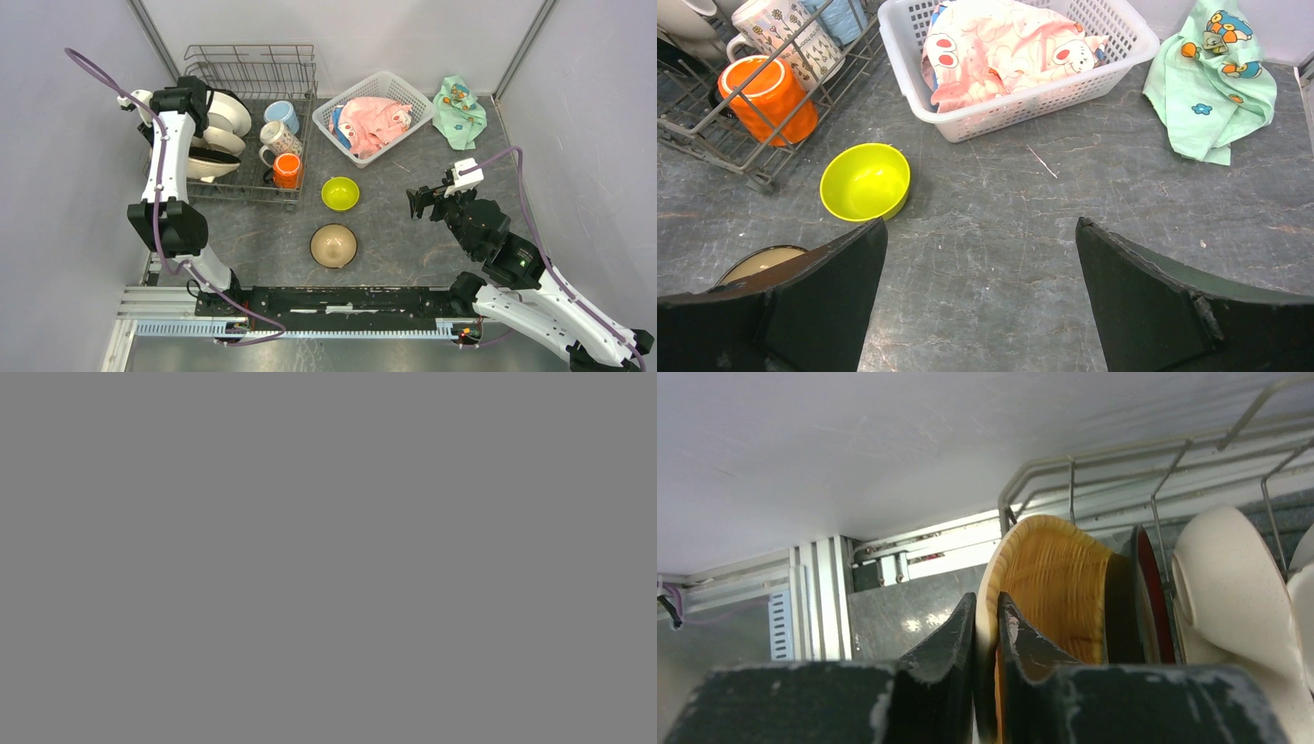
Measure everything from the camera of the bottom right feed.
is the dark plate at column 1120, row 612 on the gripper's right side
yep

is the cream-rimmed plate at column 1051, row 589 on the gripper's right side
yep

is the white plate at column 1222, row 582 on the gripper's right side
yep

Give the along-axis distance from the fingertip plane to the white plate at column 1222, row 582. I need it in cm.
2.5

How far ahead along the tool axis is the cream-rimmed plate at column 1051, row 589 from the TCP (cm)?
4.2

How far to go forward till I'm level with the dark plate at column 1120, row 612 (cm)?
2.0

